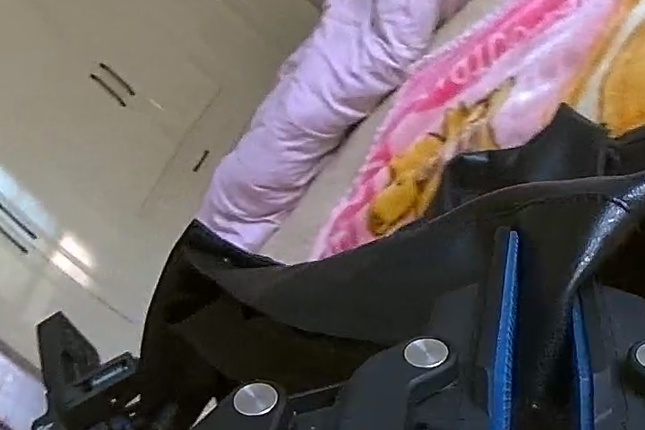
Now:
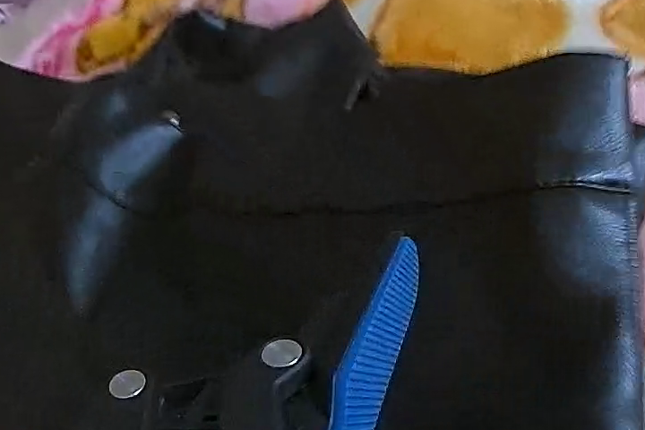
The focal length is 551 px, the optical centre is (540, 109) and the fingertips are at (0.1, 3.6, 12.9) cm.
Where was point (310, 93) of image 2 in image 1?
[572, 174]
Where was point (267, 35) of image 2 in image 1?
[522, 151]
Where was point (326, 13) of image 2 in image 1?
[559, 118]
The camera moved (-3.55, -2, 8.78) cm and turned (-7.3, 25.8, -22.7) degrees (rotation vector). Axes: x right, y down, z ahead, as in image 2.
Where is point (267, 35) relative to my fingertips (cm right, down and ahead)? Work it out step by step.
Match in image 1: (522, 151)
Lens distortion: too large to triangulate
Depth ≈ 30.5 cm
Right of the camera ≈ -16.7 cm
Down from the camera ≈ -4.5 cm
Offset = (right, down, depth) - fingertips = (-16.7, -4.5, 30.5) - (0.1, 3.6, 12.9) = (-16.8, -8.1, 17.6) cm
If I closed now, would that point be between the fingertips? no
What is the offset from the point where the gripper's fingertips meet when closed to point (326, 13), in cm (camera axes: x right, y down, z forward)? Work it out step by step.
Match in image 1: (559, 118)
Lens distortion: too large to triangulate
Depth ≈ 28.1 cm
Right of the camera ≈ -11.6 cm
Down from the camera ≈ -5.2 cm
Offset = (right, down, depth) - fingertips = (-11.6, -5.2, 28.1) - (0.1, 3.6, 12.9) = (-11.7, -8.8, 15.2) cm
If I closed now, would that point be between the fingertips? no
